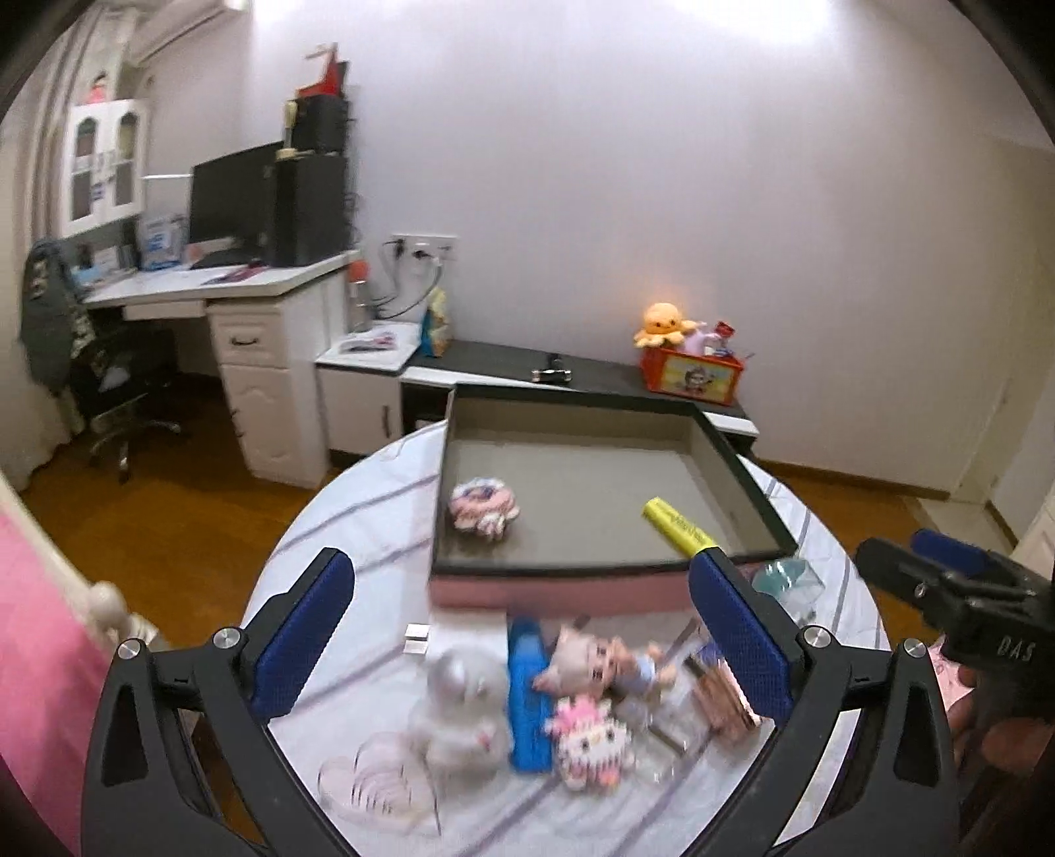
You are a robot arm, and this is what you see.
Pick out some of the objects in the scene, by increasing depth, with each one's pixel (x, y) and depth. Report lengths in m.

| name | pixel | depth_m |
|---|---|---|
| white plush toy | [461, 726] | 0.162 |
| pink toy | [593, 746] | 0.166 |
| blue bottle | [529, 709] | 0.195 |
| pink toy | [581, 663] | 0.206 |
| pink toy | [484, 507] | 0.308 |
| yellow marker | [690, 538] | 0.316 |
| pink and black box | [582, 469] | 0.408 |
| black computer monitor | [233, 194] | 1.068 |
| orange octopus plush | [664, 324] | 1.241 |

